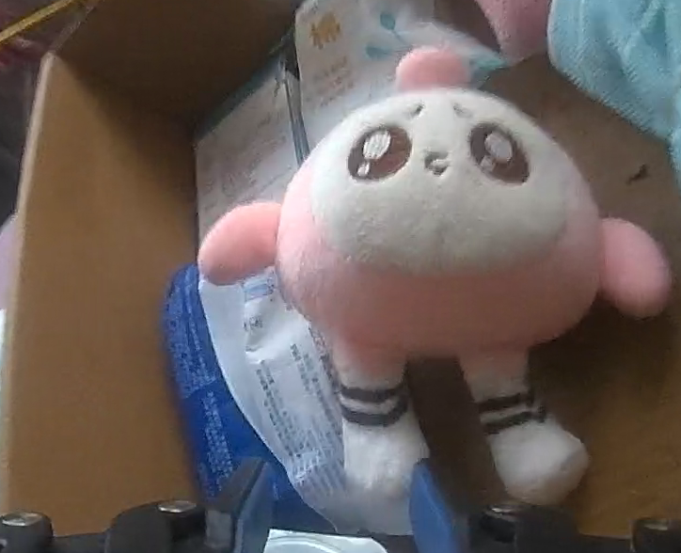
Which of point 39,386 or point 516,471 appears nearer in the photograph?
point 516,471

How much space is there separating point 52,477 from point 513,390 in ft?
0.507

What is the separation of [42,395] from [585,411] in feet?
0.608

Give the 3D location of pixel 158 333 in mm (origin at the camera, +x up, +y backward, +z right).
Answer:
(-24, -292, -78)

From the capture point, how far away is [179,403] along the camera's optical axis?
27.1cm

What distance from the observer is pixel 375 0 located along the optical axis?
0.988ft

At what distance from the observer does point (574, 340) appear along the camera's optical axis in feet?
0.682

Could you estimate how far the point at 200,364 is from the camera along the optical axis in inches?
10.27

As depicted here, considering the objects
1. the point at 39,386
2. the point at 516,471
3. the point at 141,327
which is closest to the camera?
the point at 516,471

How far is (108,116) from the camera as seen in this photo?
352 mm

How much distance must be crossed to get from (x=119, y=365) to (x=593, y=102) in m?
0.205

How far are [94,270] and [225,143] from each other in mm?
113

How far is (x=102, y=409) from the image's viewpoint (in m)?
0.250

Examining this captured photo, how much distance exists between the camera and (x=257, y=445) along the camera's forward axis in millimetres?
235

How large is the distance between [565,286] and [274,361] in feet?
0.338

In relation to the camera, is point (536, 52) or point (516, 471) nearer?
point (516, 471)

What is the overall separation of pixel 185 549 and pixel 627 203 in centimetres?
17.6

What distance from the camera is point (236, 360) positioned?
247 millimetres

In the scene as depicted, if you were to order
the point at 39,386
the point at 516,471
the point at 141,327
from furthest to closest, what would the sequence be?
the point at 141,327, the point at 39,386, the point at 516,471

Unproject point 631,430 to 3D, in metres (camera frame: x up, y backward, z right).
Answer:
(-0.043, -0.187, 0.085)

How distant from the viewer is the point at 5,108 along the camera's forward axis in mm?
1564

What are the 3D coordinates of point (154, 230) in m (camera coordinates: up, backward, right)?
(0.023, -0.329, -0.089)
